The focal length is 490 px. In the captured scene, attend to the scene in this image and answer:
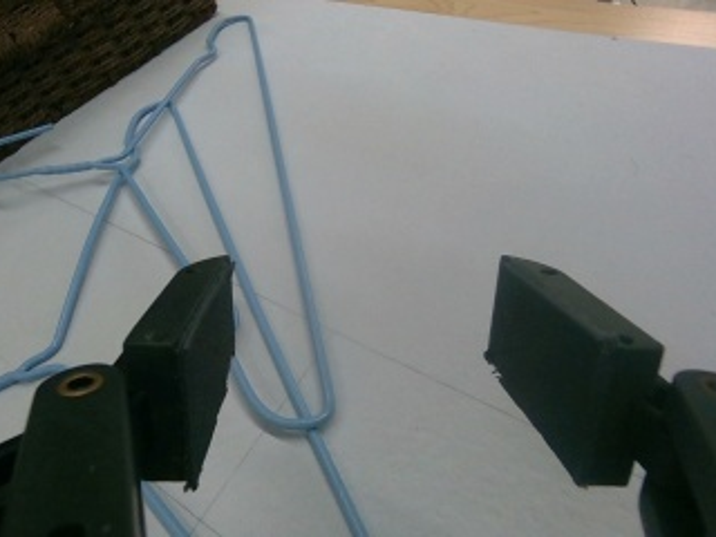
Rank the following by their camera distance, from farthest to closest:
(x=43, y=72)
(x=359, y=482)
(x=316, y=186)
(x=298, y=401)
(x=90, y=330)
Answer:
(x=43, y=72) → (x=316, y=186) → (x=90, y=330) → (x=298, y=401) → (x=359, y=482)

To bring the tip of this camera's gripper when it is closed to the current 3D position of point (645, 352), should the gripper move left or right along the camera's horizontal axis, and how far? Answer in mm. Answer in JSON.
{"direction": "right", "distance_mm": 41}

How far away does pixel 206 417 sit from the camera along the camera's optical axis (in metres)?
0.080

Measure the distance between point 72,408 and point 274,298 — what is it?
6.87 inches

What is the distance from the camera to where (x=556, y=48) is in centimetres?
35.4

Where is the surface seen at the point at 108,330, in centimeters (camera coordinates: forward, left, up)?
(23.1, 12.3, -3.0)

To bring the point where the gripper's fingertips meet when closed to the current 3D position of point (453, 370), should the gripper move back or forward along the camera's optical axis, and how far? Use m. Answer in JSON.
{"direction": "forward", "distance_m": 0.092}

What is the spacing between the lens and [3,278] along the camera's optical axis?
0.257 m

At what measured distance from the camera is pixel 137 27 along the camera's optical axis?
0.381m

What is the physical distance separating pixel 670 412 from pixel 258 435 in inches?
6.13

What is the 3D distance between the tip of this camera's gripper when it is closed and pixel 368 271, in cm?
12.9

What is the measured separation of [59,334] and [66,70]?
22.6 cm

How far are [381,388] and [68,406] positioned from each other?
0.500 feet

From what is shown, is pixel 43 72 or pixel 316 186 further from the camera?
pixel 43 72

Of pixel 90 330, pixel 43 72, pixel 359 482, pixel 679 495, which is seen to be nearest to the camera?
pixel 679 495

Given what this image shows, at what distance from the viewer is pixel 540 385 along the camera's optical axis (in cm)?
8.8

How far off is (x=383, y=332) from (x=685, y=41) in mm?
338

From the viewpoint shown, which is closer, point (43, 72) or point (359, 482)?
point (359, 482)

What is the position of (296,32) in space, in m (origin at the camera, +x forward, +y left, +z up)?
(0.409, 0.053, 0.201)

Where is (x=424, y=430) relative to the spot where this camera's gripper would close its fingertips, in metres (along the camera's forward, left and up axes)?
(0.077, -0.025, -0.056)

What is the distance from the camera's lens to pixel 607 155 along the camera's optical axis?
0.918 feet

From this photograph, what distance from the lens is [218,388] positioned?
8.6 cm

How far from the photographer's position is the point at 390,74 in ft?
1.158

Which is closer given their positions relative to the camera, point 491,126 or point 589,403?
point 589,403

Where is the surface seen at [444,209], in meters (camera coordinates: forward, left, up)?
(0.264, -0.045, 0.032)

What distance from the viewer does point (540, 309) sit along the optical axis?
88 millimetres

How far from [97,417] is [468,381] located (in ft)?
0.537
